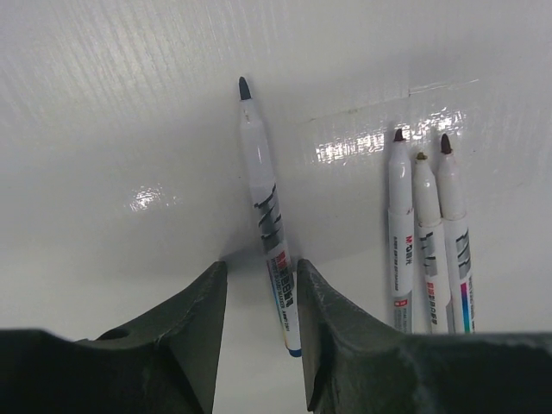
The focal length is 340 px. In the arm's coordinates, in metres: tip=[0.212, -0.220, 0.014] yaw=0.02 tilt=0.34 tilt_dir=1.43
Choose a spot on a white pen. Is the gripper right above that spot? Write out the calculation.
White pen: at (252, 128)
Where the gripper would land: (261, 265)
Gap right in the image ≈ -0.003 m
Gap up in the image ≈ 0.061 m
Image right, in the arm's axes = (cos(yaw), sin(yaw)) = (cos(0.02), sin(0.02)) = (1.000, 0.020)
Image up, in the arm's axes = (-sin(yaw), cos(yaw)) = (-0.020, 1.000)
Move = gap right × image right + gap up × image up = -0.003 × (1.000, 0.020) + 0.061 × (-0.020, 1.000) = (-0.004, 0.061) m
New position = tip + move = (0.212, -0.220) + (-0.004, 0.061) = (0.208, -0.159) m
Length of the move = √((-0.004)² + 0.061²) = 0.061 m
Lined up (within 0.02 m)? 0.061 ≥ 0.02, so no
